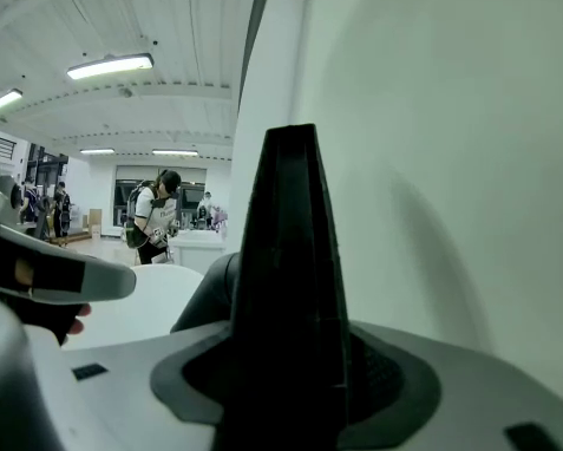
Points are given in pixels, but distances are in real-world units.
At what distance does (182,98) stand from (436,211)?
3.335 m

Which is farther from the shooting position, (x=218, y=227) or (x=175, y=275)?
(x=218, y=227)

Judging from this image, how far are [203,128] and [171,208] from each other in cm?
281.5

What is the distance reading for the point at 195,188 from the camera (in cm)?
573.6

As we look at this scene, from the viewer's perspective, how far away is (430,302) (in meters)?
0.097

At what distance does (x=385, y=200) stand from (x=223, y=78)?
9.775 ft

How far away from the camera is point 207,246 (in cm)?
149.1

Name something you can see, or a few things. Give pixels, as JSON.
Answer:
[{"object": "white wall", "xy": [484, 163]}, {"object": "black rigid plastic vacuum wand", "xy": [293, 269]}]

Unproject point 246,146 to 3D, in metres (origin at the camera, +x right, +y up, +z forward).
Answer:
(-0.110, 0.239, 0.516)

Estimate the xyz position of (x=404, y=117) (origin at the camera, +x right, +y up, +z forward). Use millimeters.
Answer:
(110, 100, 126)

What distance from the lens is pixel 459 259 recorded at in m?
0.081

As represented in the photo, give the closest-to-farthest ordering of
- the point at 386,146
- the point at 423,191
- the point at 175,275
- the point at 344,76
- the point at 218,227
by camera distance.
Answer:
the point at 423,191, the point at 386,146, the point at 344,76, the point at 175,275, the point at 218,227

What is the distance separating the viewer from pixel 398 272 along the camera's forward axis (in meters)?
0.130

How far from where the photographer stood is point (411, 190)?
123 mm

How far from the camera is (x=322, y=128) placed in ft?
0.989

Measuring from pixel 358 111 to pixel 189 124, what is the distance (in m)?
4.297

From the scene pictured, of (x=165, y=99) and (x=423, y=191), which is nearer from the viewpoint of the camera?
(x=423, y=191)

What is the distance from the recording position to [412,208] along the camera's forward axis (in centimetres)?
12.2
